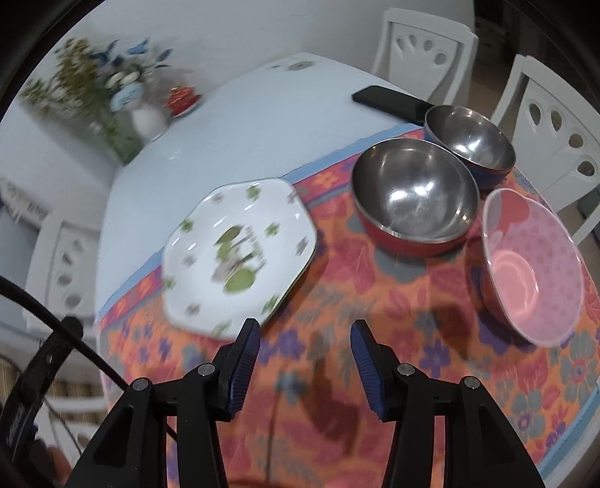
Q: ok so the surface at (388, 87) and the surface at (349, 401), which one is further away from the camera in this shot
A: the surface at (388, 87)
Q: I need to know if the surface at (229, 411) is closer than 2 inches to the camera. Return a boolean.
A: false
Q: Tell which is farther away: the surface at (357, 207) or the surface at (330, 300).
A: the surface at (330, 300)
